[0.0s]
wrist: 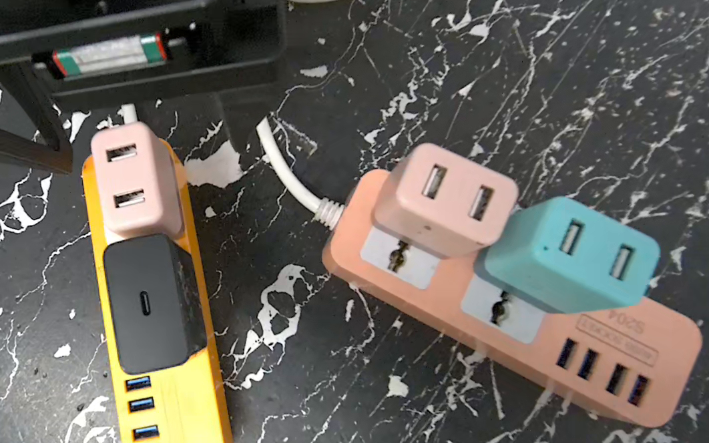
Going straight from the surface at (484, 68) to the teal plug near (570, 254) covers 13.1 cm.
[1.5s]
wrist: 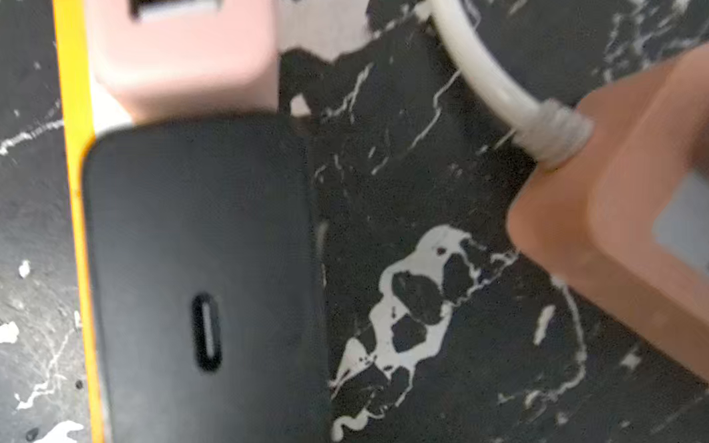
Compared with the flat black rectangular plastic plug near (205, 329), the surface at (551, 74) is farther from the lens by 10.4 cm.
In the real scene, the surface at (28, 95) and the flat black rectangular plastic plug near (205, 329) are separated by 11.6 cm, point to point.
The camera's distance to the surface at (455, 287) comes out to 14.3 cm.
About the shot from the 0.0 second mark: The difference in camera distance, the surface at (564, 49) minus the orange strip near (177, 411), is 10.7 cm.
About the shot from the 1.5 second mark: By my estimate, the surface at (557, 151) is 13.5 cm from the camera.
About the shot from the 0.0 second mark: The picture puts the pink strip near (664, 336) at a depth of 23.9 cm.
